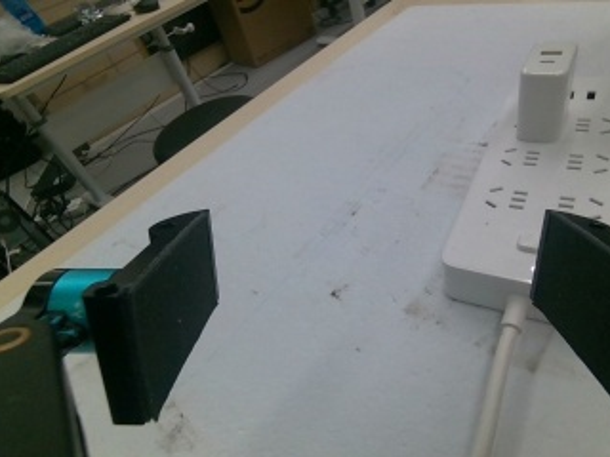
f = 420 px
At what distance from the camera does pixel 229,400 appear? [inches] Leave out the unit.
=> 9.2
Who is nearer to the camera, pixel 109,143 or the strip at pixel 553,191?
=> strip at pixel 553,191
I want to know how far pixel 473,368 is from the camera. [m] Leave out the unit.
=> 0.204
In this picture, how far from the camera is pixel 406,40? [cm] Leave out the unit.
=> 53.6
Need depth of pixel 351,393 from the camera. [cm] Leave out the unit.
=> 21.5
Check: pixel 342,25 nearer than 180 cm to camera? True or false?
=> false
